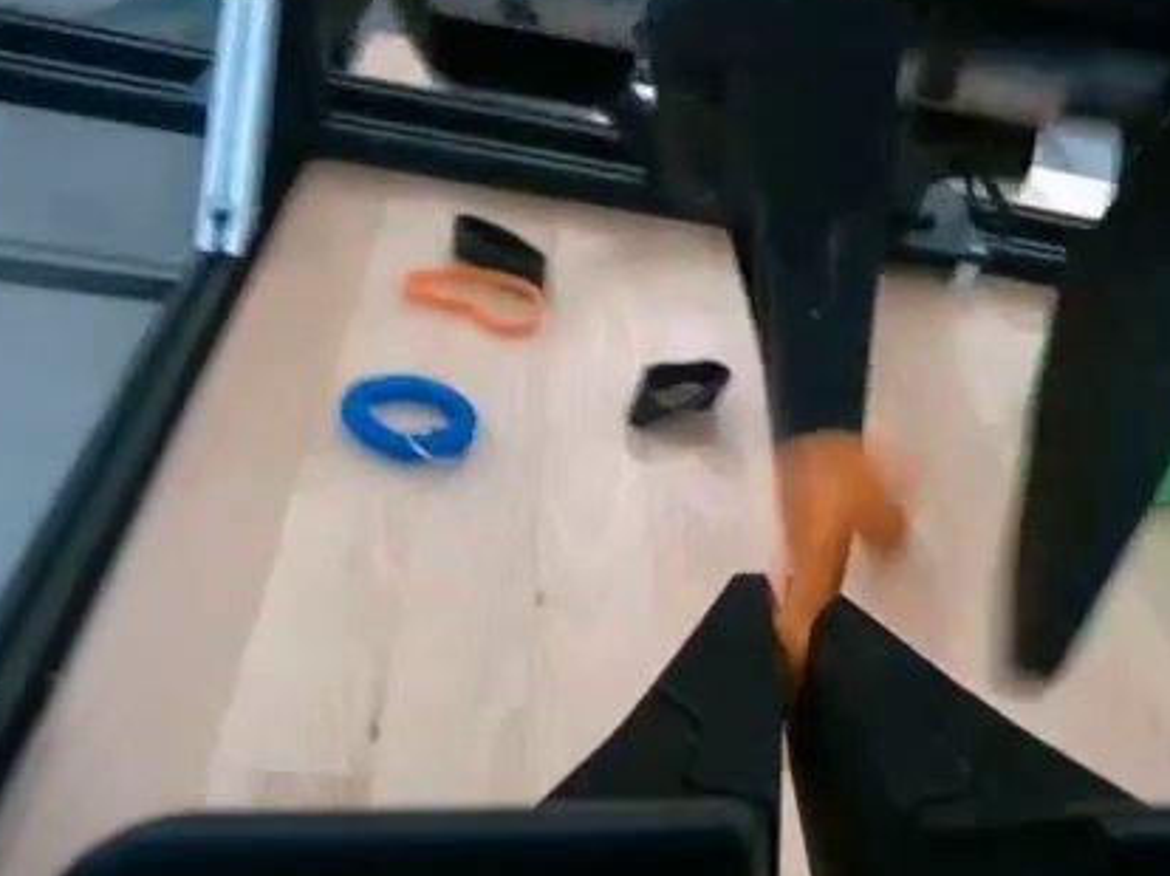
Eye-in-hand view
The breadth of the blue strip at column 411, row 447 is about five centimetres.
